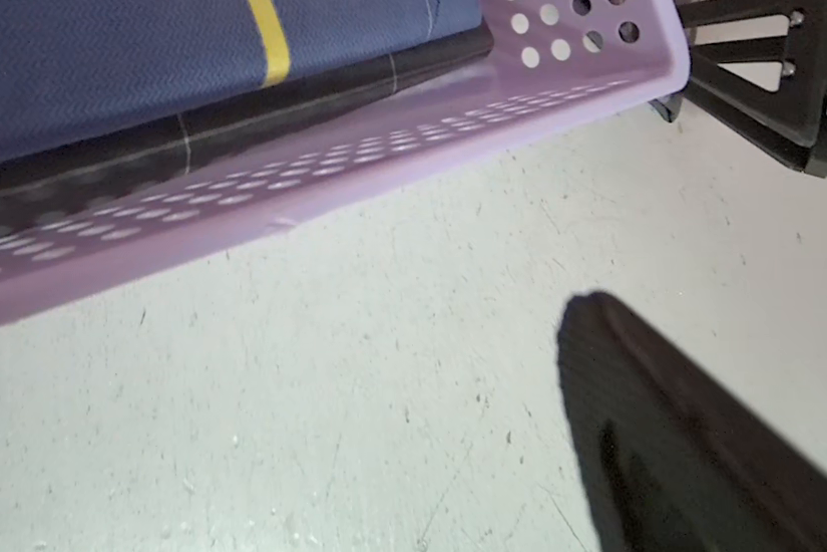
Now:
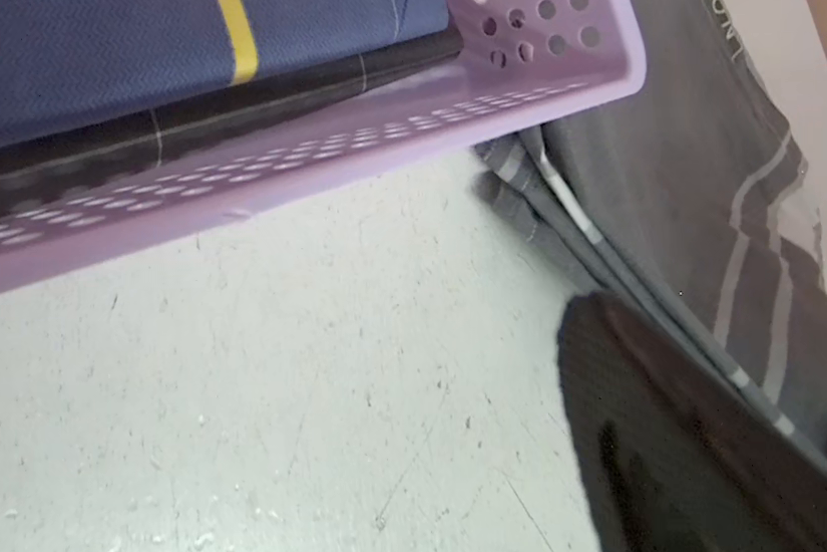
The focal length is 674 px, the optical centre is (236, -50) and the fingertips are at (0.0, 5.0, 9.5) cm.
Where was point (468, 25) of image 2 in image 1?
[498, 23]
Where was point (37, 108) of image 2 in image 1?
[63, 114]
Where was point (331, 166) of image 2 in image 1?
[366, 171]
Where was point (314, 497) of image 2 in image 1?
[353, 520]
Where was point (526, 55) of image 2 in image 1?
[562, 53]
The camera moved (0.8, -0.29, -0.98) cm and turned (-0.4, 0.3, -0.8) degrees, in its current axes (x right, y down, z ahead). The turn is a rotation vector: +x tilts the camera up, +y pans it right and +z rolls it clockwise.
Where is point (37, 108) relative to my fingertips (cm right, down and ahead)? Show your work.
Same point in image 1: (63, 114)
Lens distortion: small
Corrected for the turn = (63, 114) rotated by (0.4, -0.3, 0.8) degrees = (57, 107)
Shift in x = 57 - 37 = 20 px
Pixels from centre = 57 - 236 = -179 px
Depth = (focal length × move right - pixels from centre × move ahead) / shift = (674 × 0.8 - (-179) × (-0.98)) / 20 = (539.2 - 175.42) / 20 = 363.78 / 20 = 18.2 cm
Right of the camera ≈ -5.4 cm
Down from the camera ≈ 4.0 cm
From the fingertips = (right, down, depth) - fingertips = (-5.4, 4.0, 18.2) - (0.0, 5.0, 9.5) = (-5.4, -1.0, 8.7) cm
Would the fingertips close on that exact spot? no
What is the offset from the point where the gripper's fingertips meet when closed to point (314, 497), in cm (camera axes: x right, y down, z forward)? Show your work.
Same point in image 1: (353, 520)
Lens distortion: small
Corrected for the turn = (353, 520) rotated by (0.4, -0.3, 0.8) degrees = (341, 513)
Shift in x = 341 - 314 = 27 px
Pixels from centre = 341 - 236 = 105 px
Depth = (focal length × move right - pixels from centre × move ahead) / shift = (674 × 0.8 - 105 × (-0.98)) / 27 = (539.2 - (-102.9)) / 27 = 642.1 / 27 = 23.8 cm
Right of the camera ≈ 2.8 cm
Down from the camera ≈ 18.1 cm
From the fingertips = (right, down, depth) - fingertips = (2.8, 18.1, 23.8) - (0.0, 5.0, 9.5) = (2.8, 13.1, 14.3) cm
Would the fingertips close on that exact spot? no
